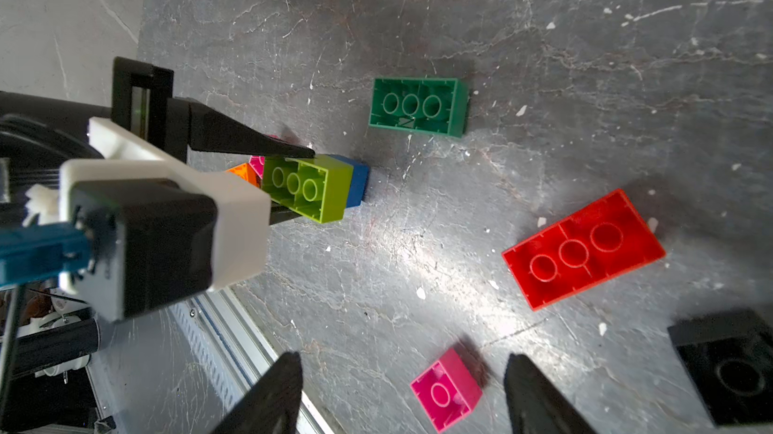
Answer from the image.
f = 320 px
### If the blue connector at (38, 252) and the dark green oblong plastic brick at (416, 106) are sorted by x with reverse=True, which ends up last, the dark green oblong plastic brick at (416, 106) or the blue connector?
the blue connector

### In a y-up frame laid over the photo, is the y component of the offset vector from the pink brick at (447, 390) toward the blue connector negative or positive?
positive

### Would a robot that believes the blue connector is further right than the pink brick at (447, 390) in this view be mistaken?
yes

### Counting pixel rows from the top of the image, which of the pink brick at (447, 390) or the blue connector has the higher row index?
the pink brick

